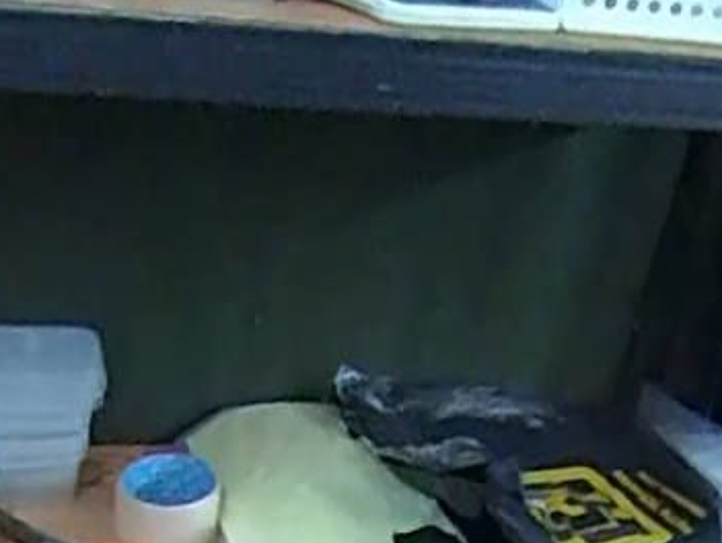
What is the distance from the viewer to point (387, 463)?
1000 mm

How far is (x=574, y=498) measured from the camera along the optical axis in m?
1.013

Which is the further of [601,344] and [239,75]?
[601,344]

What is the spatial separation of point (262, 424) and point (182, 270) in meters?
0.167

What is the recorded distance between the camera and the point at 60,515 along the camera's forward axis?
1015 mm

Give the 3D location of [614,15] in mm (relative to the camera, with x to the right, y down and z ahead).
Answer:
(164, -166, 737)

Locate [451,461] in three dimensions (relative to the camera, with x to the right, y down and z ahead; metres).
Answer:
(0.072, 0.151, 0.917)

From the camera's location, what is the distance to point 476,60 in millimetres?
698

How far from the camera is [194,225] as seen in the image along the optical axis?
98.8 cm

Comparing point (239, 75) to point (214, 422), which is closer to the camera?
point (239, 75)

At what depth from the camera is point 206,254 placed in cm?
106.1

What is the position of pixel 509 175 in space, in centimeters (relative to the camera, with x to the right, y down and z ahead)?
(13.9, -9.0, 107.6)

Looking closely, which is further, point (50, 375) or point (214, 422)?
point (214, 422)

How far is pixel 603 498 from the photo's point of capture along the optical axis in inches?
39.92

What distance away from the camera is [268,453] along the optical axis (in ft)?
3.272

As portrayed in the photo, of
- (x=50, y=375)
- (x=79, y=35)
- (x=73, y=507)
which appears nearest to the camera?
(x=79, y=35)

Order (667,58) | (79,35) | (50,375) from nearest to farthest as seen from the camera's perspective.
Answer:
(79,35) → (667,58) → (50,375)

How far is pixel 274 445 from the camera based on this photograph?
1003 millimetres

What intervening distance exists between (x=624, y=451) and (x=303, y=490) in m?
0.345

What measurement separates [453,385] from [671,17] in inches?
20.24

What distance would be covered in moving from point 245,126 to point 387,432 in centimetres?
38.8

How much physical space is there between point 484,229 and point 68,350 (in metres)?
0.414

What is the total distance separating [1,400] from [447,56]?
1.507ft
